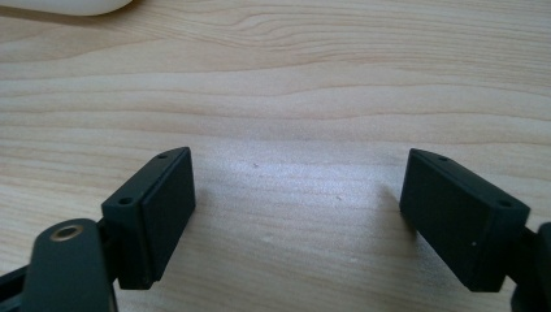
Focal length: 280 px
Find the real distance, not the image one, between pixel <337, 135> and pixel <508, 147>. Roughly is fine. 7 cm.
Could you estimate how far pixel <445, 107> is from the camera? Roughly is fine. 12 cm.
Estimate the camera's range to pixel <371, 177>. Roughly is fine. 11 cm.
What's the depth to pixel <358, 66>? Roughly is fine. 13 cm.
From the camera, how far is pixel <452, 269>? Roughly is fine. 7 cm.
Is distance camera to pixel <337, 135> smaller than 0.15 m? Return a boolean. True
